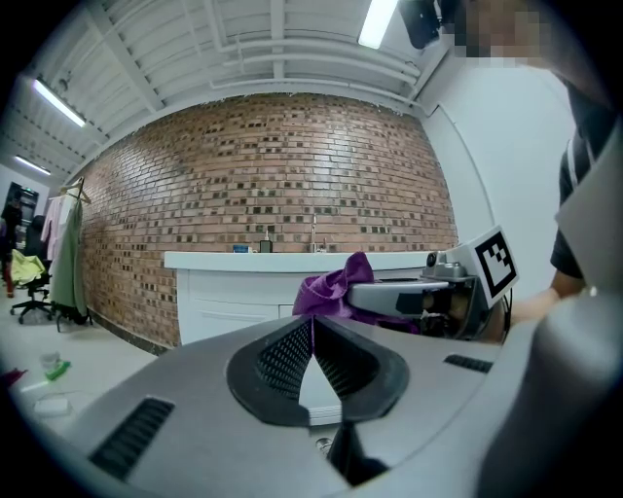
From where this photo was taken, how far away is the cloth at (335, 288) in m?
0.142 m
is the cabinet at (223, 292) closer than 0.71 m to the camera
yes
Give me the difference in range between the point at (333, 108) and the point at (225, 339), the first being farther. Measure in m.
1.031 m
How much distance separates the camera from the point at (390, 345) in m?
0.060 m
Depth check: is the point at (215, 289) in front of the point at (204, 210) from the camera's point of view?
yes
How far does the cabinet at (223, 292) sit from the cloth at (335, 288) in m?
0.379 m
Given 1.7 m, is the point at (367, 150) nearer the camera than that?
yes
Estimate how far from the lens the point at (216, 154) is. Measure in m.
0.918 m
